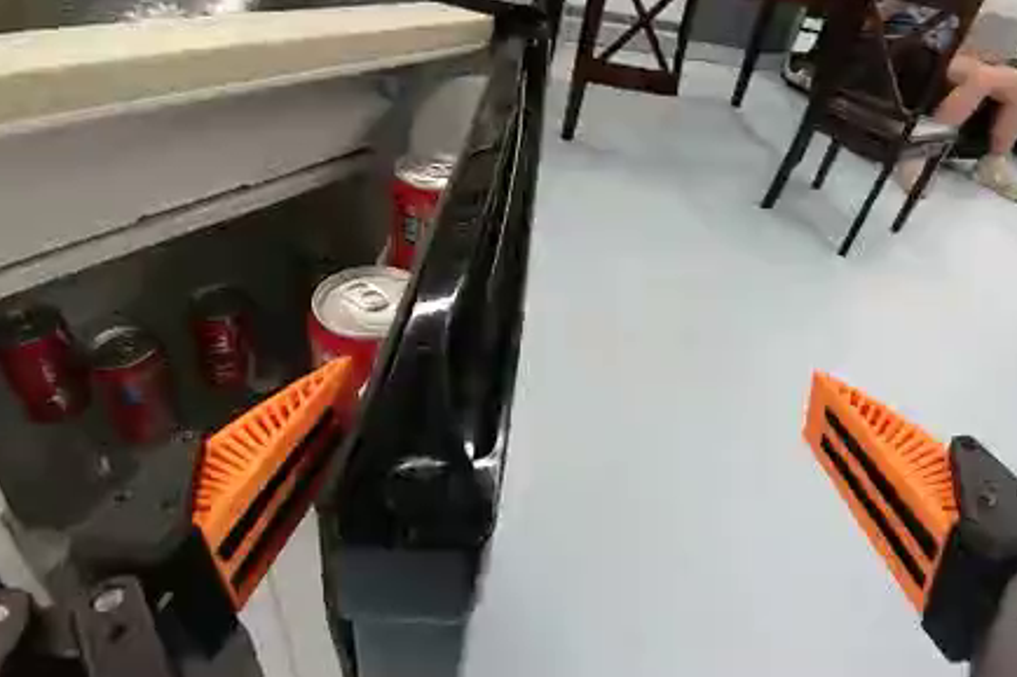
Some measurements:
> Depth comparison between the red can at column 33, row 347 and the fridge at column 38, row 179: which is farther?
red can
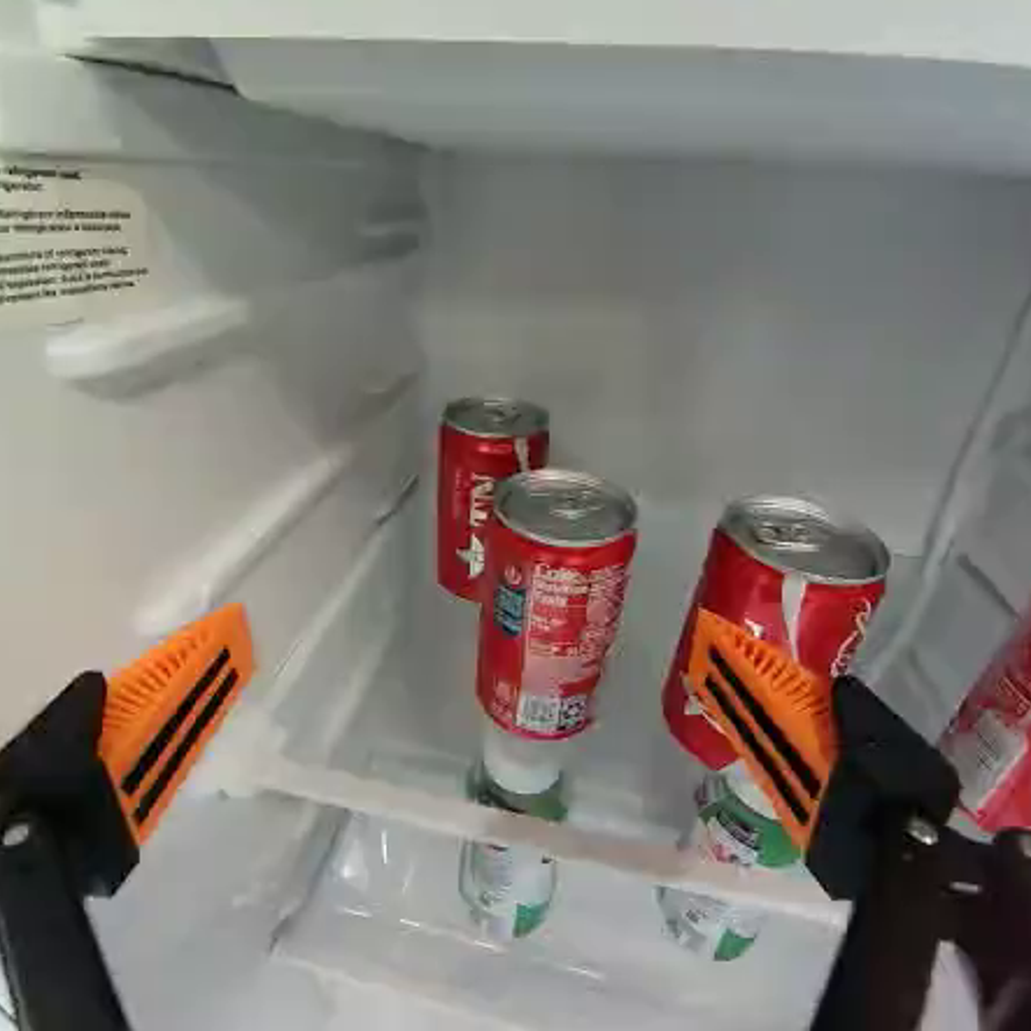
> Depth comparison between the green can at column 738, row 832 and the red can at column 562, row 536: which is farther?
green can
